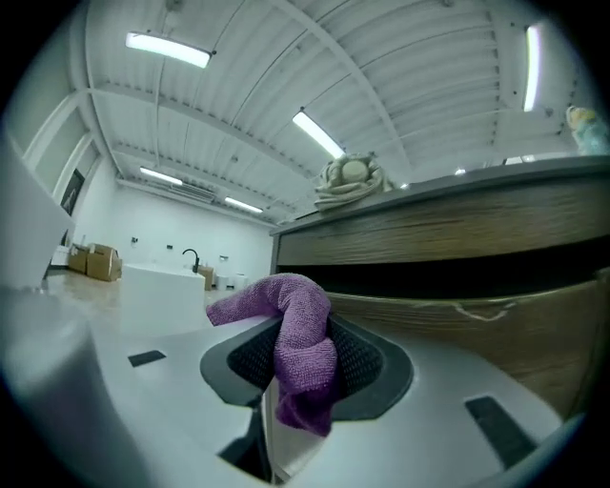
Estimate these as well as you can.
What's the camera's distance to the cloth @ (x=297, y=338)? Roughly is fine. Write numbers in words. Answer: Eight centimetres
Please determine how far apart the cloth @ (x=297, y=338) and the spot at (x=238, y=274) are. Roughly is fine. Write numbers in words. Answer: Five hundred twenty-seven centimetres
Which has the lower depth value, the spot at (x=238, y=274) or the spot at (x=334, y=288)? Answer: The spot at (x=334, y=288)
I want to know how far the spot at (x=374, y=195) is from the spot at (x=400, y=151). Roughly is fine. Write numbers in words. Answer: Two hundred seventy-nine centimetres
If I drew a straight line from the spot at (x=334, y=288) to the spot at (x=361, y=244), how long would it be? Roughly is fine. Write numbers in words. Answer: Six centimetres
Could you estimate how far the spot at (x=303, y=315) is from the camera? Roughly is fine. Write numbers in words. Answer: Nine centimetres
What's the as-the-crow-flies distance from the spot at (x=303, y=315) to the spot at (x=396, y=214)? Roughly is fine. Write numbers in words. Answer: Eleven centimetres
What is the depth value of the spot at (x=400, y=151)? Roughly is fine. Write numbers in words. Answer: One hundred ninety-two centimetres
